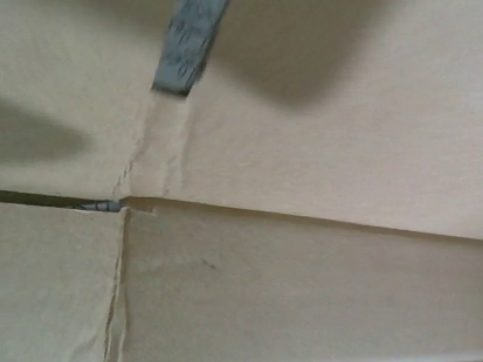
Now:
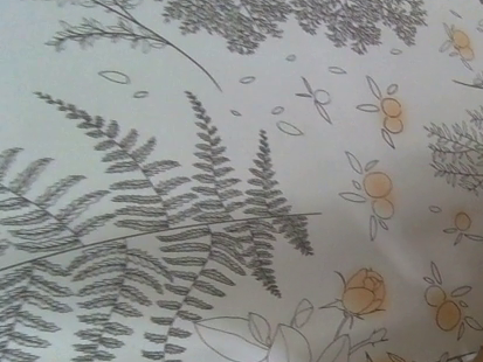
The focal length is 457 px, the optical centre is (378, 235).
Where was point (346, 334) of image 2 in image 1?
out of view
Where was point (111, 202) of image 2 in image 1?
out of view
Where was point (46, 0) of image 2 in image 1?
out of view
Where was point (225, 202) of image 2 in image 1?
out of view
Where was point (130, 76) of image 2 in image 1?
out of view
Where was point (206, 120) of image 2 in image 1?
out of view
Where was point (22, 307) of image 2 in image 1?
out of view
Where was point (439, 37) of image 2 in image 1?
out of view
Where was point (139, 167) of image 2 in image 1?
out of view
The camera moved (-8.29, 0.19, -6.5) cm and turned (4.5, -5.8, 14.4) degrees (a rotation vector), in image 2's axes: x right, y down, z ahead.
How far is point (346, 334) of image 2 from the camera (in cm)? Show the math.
In image 1: out of view, so can't triangulate
Depth ≈ 16.7 cm
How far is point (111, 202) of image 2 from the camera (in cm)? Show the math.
In image 1: out of view, so can't triangulate
Depth ≈ 14.2 cm
